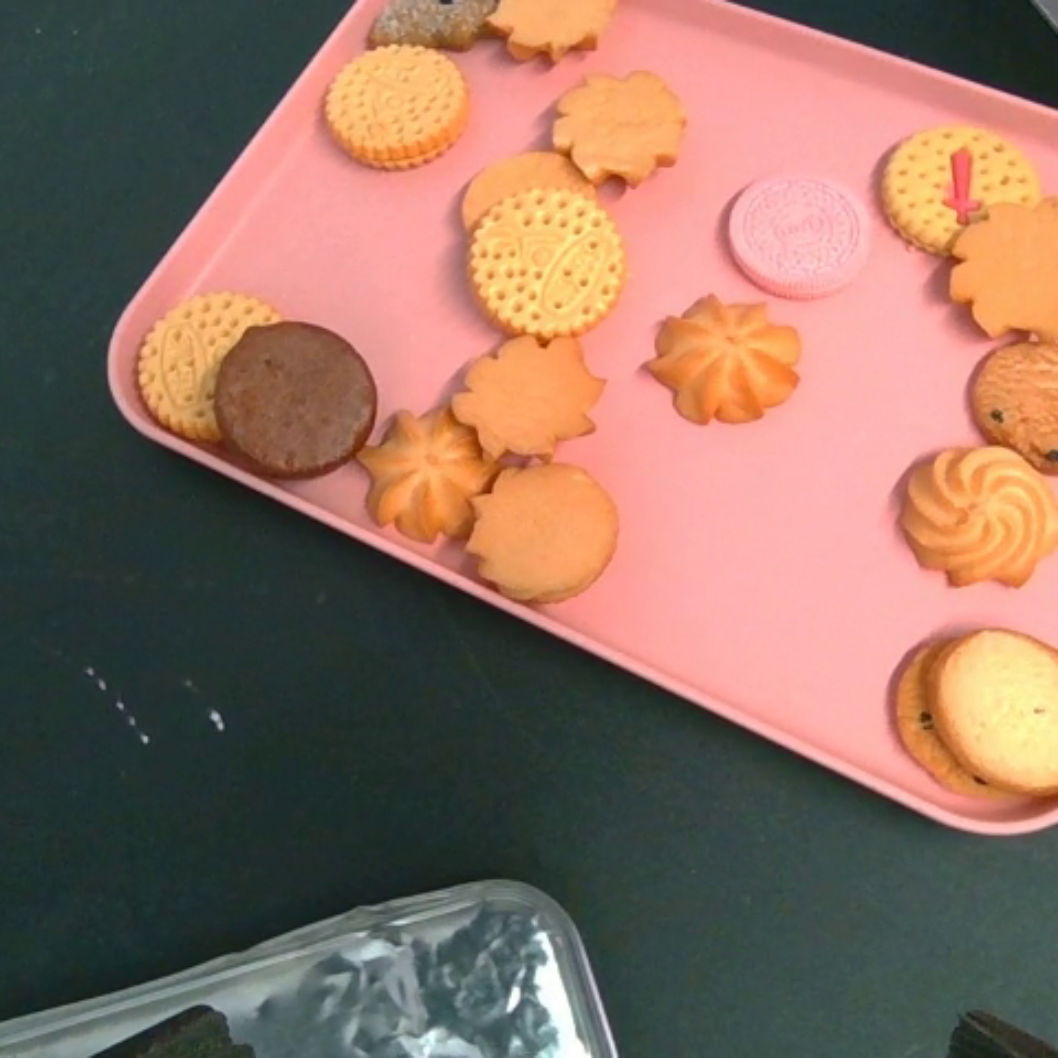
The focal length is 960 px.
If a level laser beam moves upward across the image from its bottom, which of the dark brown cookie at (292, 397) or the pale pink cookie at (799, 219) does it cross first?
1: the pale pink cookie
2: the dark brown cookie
2
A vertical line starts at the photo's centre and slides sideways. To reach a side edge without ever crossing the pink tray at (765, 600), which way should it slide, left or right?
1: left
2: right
1
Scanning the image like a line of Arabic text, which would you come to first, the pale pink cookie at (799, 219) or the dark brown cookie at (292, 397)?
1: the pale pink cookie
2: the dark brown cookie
1
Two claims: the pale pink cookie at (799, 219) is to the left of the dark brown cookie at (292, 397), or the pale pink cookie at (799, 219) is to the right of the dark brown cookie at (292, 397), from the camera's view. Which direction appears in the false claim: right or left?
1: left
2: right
1
